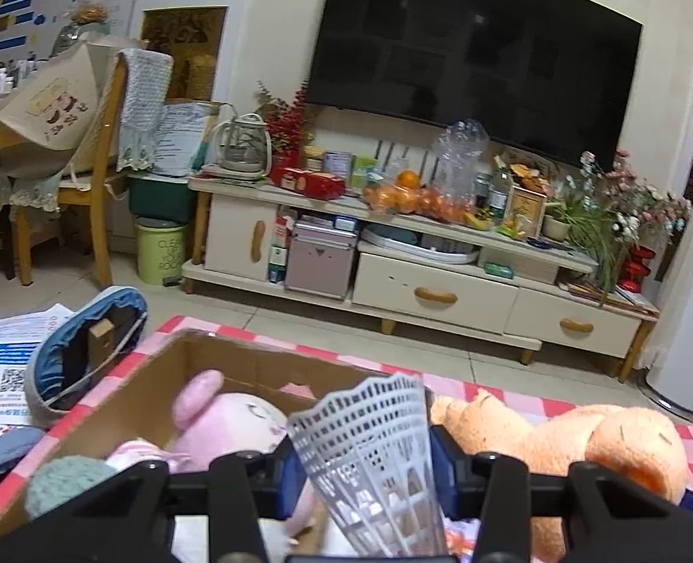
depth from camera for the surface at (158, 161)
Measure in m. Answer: 1.461 m.
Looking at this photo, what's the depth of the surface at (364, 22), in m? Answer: 1.326 m.
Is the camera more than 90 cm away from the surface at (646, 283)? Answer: Yes.
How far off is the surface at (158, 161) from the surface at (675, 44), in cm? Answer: 207.3 cm.
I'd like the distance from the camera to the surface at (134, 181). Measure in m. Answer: 1.382 m.
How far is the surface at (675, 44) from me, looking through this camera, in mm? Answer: 1255 mm.
